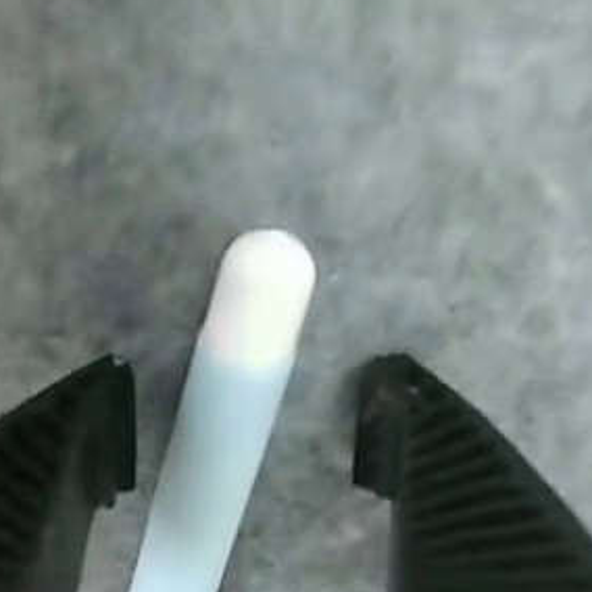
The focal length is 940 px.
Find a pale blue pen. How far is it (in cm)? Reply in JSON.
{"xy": [226, 405], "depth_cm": 13.9}
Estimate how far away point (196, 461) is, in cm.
14.4
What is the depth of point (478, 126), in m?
0.125
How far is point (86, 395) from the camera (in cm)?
11.8
